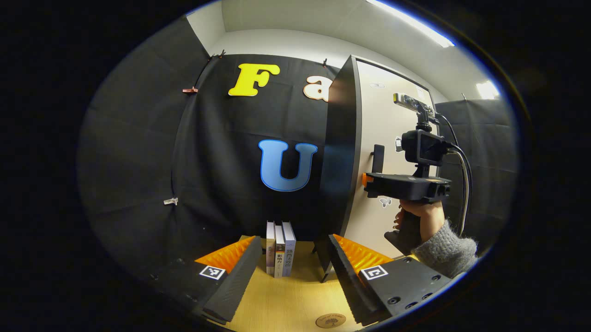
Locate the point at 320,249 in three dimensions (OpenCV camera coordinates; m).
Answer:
(0.106, 0.377, 0.508)

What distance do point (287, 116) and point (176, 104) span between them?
651mm

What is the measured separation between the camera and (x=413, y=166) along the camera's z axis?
0.352 metres

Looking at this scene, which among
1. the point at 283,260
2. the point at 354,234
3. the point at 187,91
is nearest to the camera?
the point at 354,234

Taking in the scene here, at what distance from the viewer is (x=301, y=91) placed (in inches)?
30.87

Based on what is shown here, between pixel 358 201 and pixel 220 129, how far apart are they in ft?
2.448

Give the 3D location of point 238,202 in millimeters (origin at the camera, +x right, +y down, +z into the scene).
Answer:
(-304, 217, 755)

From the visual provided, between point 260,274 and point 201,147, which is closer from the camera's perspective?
point 260,274

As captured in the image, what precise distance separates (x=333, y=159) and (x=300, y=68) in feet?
2.584

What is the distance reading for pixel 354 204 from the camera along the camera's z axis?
34.9cm

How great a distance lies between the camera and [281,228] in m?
0.534

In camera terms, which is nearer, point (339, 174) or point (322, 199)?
point (339, 174)

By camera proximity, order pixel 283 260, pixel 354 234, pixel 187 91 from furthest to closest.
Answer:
pixel 187 91 → pixel 283 260 → pixel 354 234

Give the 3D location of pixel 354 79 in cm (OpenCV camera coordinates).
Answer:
(17.7, -29.6, 33.4)

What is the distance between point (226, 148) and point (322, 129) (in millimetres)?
543

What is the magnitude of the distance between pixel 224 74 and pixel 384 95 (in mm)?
897

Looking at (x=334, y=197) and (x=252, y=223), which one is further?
(x=252, y=223)

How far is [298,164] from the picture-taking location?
0.782 meters

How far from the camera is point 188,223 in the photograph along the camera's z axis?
695 mm

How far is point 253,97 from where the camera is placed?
72.8cm

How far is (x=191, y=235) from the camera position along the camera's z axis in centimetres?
70.5

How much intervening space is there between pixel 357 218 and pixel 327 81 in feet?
3.138

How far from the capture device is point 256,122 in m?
0.738
